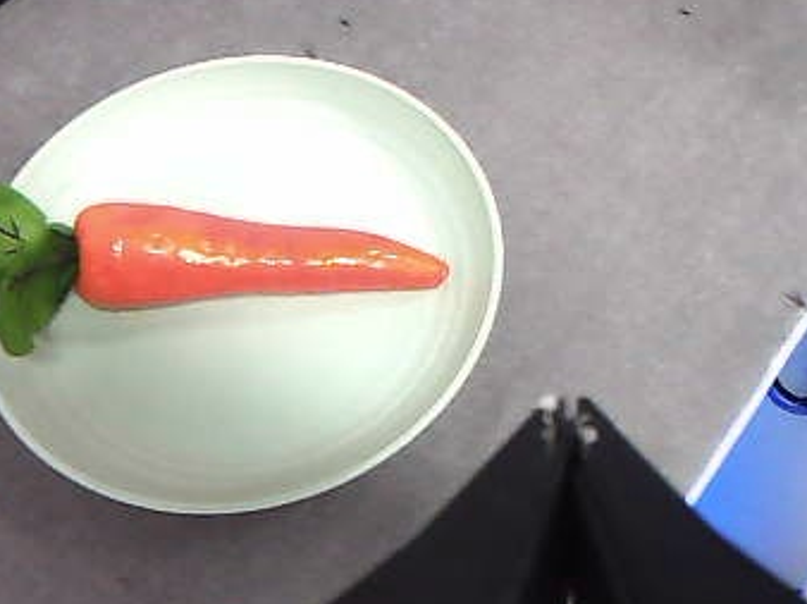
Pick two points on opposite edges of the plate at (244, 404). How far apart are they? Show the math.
Physical size ≈ 19.3 cm
Edges: (192, 513), (299, 60)
Size in pixels = √((299 - 192)² + (513 - 60)²) = 465 px
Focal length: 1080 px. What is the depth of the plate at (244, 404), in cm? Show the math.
Depth = focal length · physical size / size in pixels = 1080 · 19.3 / 465 = 44.8 cm
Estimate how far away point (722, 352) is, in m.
0.44
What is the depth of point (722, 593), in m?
0.09
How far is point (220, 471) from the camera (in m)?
0.41
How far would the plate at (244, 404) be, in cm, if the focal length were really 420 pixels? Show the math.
Depth = focal length · physical size / size in pixels = 420 · 19.3 / 465 = 17.4 cm
